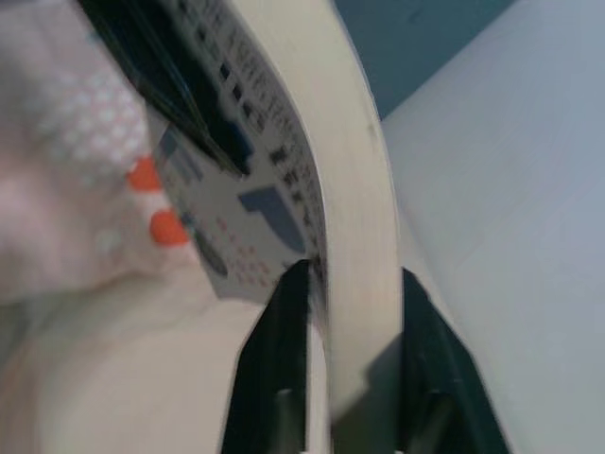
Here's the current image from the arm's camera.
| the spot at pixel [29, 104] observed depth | 0.378 m |
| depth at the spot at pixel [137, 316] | 0.441 m |
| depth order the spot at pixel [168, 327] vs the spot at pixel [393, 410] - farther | the spot at pixel [168, 327] |
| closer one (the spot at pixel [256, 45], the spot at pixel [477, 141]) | the spot at pixel [256, 45] |
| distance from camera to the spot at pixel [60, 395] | 0.361 m |
